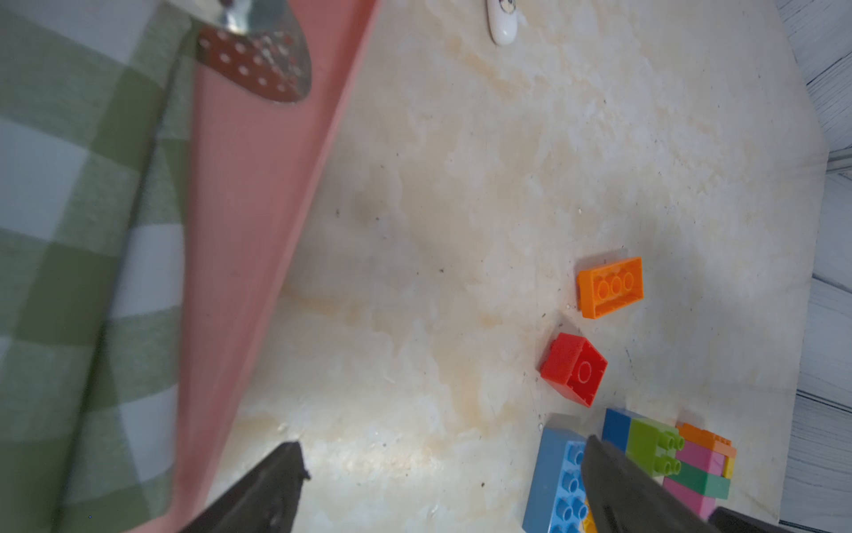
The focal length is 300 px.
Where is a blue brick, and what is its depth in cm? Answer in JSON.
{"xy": [557, 509], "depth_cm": 18.4}
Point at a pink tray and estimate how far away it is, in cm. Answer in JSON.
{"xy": [262, 145], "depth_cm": 11.2}
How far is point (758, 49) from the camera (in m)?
0.36
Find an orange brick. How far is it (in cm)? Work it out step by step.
Pixel: (610, 284)
Edge pixels: (606, 265), (617, 308)
Size in pixels = sqrt((617 - 606)**2 + (308 - 265)**2) = 44 px
Real size ~ 3.2 cm
Depth = focal length * real size / size in pixels = 300 * 3.2 / 44 = 21.8 cm
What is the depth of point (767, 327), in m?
0.43
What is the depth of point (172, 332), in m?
0.10
